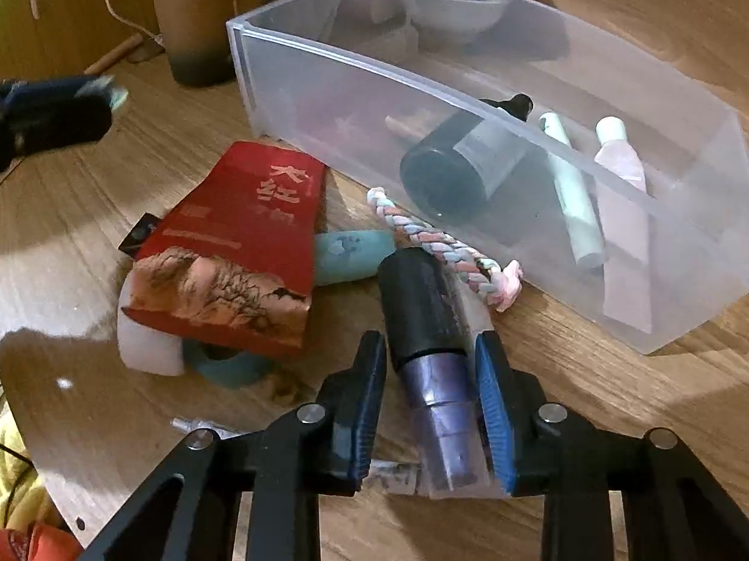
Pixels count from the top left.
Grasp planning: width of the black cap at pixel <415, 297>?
2.4 centimetres.
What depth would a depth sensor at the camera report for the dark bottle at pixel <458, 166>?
13.8 centimetres.
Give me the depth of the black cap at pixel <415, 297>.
12.5 centimetres.
